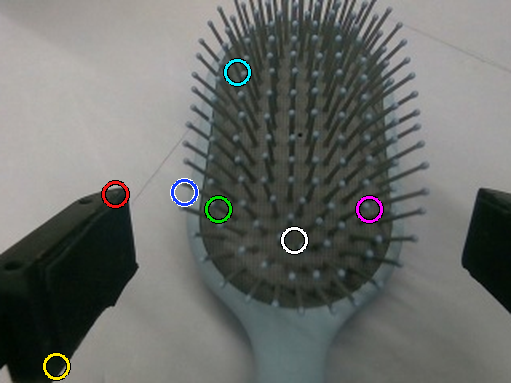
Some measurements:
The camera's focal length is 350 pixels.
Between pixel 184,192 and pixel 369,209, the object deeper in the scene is pixel 184,192.
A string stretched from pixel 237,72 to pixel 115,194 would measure 5.5 cm.
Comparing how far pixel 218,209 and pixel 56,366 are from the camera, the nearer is pixel 56,366.
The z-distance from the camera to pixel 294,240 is 9.0 cm.
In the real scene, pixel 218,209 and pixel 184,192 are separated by 4.3 cm, point to point.
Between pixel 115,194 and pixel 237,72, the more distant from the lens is pixel 237,72.
